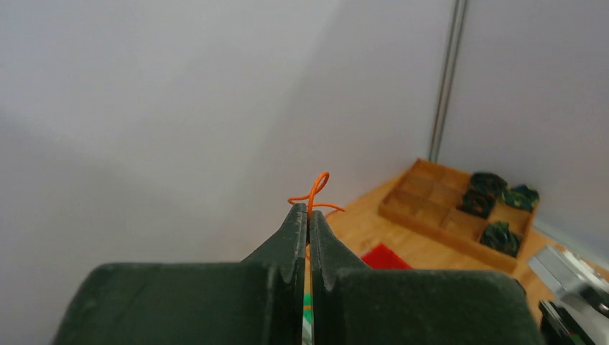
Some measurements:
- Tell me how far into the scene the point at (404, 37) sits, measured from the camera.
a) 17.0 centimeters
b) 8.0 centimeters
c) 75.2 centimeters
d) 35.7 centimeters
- c
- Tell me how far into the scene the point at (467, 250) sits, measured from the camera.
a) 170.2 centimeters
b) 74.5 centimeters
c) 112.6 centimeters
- b
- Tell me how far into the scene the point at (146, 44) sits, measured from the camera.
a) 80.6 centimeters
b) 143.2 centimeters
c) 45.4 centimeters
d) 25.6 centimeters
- c
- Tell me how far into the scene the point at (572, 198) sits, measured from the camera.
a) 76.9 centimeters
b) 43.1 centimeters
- a
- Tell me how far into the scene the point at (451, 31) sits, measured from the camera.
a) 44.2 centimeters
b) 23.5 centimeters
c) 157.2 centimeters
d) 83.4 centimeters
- d
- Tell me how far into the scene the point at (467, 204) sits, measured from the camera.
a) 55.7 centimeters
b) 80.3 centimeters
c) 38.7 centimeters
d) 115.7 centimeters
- b
